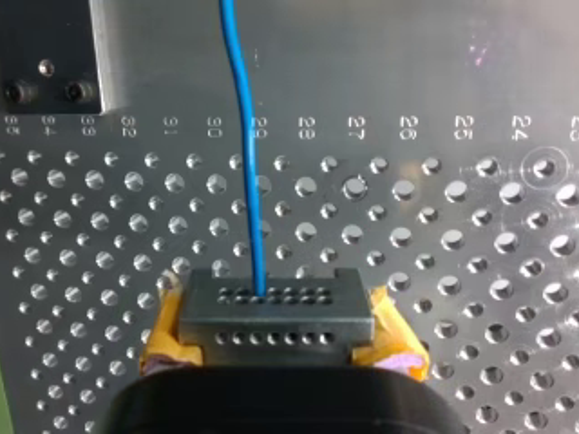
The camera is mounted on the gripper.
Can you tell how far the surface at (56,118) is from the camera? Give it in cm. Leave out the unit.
24.5
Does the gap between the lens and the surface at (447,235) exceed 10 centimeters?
yes
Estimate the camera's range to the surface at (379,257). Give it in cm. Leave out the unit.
23.6
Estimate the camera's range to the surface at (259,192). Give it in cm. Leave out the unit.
23.5
